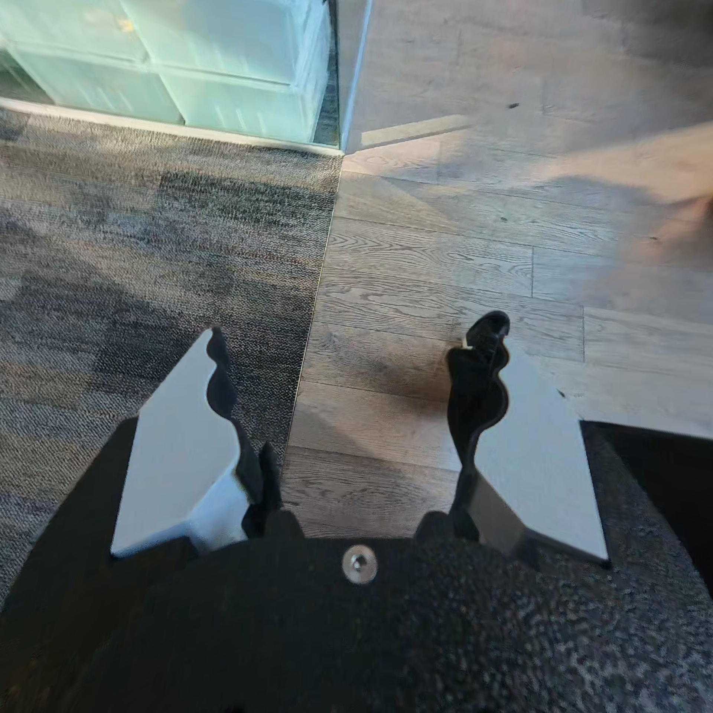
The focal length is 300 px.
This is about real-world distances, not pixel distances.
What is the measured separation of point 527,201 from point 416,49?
0.696 metres

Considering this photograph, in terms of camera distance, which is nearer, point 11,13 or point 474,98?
point 11,13

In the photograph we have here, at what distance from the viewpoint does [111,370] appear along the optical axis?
799mm

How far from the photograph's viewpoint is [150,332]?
0.824m

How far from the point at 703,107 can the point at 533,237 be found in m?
0.845

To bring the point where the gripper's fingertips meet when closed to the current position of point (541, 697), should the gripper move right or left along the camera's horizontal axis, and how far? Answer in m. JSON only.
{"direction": "right", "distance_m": 0.023}

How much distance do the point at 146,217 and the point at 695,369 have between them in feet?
5.392

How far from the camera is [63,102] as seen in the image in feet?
3.130

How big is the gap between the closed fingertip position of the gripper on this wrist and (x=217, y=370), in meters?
0.073

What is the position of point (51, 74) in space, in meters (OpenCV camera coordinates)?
(-0.890, -0.822, 0.871)

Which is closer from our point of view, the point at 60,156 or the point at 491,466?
the point at 491,466

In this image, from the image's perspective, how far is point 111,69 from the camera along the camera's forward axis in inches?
32.68

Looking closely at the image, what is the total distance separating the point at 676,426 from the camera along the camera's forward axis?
2.635 ft

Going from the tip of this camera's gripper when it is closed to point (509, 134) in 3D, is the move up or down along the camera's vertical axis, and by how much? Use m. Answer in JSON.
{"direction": "up", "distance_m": 0.724}

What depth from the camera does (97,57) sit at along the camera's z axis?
807mm

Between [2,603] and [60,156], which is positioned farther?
[60,156]

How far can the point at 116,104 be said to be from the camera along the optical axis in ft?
3.064

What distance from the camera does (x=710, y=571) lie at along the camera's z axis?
0.868ft

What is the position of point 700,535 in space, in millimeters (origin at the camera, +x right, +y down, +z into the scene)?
(304, 158, 264)

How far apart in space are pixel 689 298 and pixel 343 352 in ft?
3.389

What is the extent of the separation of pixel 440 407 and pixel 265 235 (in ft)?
2.329

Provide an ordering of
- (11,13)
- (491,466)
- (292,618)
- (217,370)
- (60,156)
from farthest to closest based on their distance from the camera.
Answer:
(60,156) → (11,13) → (217,370) → (491,466) → (292,618)

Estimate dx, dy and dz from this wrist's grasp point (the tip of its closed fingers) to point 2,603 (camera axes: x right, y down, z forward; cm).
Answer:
(-80.9, 57.9, 53.0)

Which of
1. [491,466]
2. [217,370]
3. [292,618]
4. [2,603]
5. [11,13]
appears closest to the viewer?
[292,618]

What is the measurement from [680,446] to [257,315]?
83.7 cm

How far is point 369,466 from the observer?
0.762 m

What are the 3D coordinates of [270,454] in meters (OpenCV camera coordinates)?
(-0.218, 0.248, 0.755)
